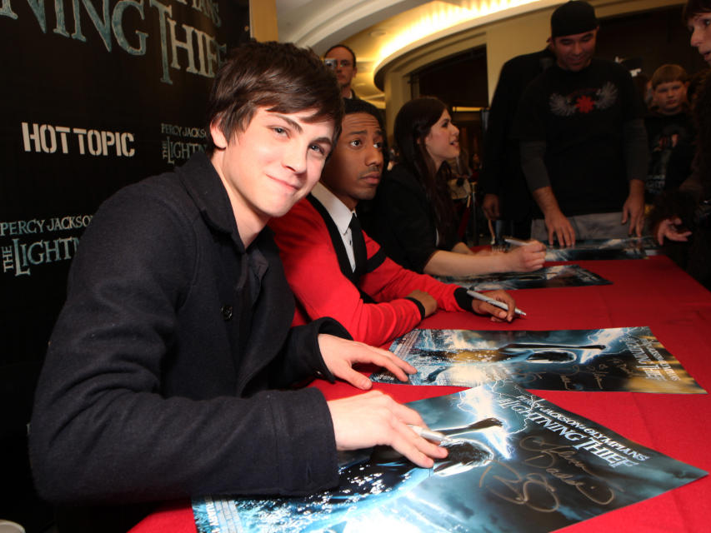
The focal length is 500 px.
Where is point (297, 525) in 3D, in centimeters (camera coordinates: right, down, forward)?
(-6, 26, 49)

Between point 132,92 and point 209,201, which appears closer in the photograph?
point 209,201

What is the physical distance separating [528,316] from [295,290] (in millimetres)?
569

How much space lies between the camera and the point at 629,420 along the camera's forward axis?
26.9 inches

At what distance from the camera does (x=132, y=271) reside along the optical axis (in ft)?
1.81

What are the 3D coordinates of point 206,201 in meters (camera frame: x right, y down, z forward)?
(-0.23, -0.10, 0.74)

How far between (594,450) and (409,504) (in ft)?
0.81

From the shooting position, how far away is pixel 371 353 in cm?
90

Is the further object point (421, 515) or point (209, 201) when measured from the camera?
point (209, 201)

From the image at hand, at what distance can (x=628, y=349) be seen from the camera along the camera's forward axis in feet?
3.13

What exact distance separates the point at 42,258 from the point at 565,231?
6.56 feet

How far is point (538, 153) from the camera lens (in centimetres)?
236

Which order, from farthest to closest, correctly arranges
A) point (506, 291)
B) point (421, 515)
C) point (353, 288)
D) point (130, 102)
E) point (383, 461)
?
point (130, 102) → point (506, 291) → point (353, 288) → point (383, 461) → point (421, 515)

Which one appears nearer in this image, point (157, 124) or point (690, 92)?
point (157, 124)

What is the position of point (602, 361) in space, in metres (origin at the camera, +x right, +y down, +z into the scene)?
(0.44, 0.17, 0.89)

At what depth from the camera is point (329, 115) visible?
89cm

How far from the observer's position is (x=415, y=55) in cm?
922

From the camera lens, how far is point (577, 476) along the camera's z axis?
548mm

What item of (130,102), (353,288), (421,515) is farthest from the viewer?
(130,102)

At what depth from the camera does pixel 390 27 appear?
335 inches

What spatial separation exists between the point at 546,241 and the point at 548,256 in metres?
0.46

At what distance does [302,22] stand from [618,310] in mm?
6352

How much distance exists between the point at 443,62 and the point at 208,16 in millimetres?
7492
